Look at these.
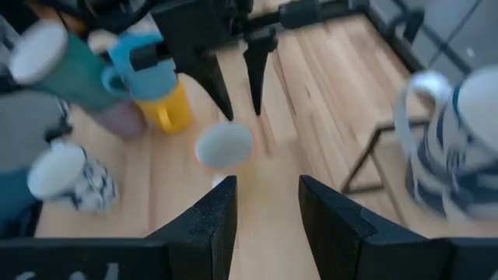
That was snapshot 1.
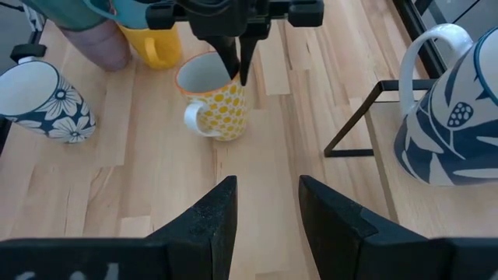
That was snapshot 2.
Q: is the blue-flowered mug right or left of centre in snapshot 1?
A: Right
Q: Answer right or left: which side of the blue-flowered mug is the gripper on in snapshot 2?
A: Right
